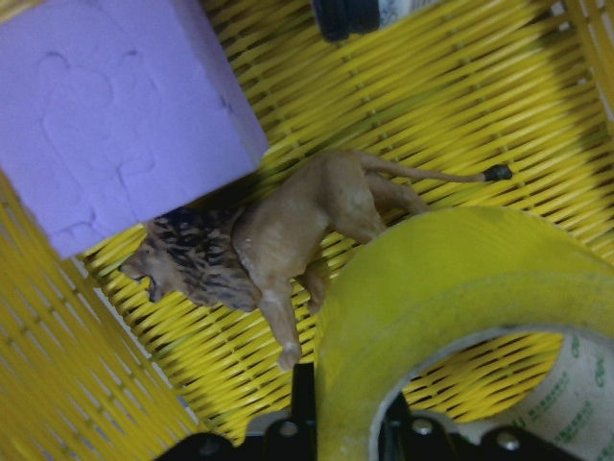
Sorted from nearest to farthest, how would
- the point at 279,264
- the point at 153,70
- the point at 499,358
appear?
the point at 153,70
the point at 279,264
the point at 499,358

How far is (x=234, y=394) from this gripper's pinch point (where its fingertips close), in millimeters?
68

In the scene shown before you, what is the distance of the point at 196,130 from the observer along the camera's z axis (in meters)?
0.116

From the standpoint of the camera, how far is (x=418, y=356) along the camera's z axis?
10.8 cm

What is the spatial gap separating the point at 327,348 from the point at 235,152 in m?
0.059

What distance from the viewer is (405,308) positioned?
109 mm

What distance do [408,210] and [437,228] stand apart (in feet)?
0.153

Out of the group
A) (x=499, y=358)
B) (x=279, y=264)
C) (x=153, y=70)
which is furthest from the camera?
(x=499, y=358)

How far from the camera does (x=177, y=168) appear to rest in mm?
118

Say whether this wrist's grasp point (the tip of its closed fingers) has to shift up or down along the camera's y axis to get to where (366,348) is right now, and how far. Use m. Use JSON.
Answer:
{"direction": "up", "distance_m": 0.029}

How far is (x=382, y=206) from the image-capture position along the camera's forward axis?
174mm

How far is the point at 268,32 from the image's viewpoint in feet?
0.536

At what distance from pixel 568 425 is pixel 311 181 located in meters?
0.123

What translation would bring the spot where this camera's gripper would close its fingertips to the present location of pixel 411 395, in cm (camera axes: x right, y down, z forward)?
(3.6, 1.9, 4.9)

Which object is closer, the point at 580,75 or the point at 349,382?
the point at 349,382

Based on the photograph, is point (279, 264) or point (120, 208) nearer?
point (120, 208)

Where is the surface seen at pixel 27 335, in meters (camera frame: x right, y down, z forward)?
(-0.106, 0.039, 0.167)

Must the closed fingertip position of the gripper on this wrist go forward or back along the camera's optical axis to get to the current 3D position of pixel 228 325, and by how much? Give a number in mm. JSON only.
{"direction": "forward", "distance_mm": 39}

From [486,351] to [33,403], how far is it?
0.187 metres

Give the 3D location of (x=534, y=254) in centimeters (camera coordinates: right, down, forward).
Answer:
(5.6, 0.6, 11.0)

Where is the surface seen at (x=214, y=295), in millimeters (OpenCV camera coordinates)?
(-34, 23, 160)

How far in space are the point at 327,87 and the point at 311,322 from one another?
100mm

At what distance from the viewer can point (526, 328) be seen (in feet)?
0.348

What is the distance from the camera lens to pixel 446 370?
0.205 metres

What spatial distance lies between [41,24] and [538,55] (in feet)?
0.534

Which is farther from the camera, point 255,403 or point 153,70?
point 255,403

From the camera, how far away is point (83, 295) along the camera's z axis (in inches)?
7.41
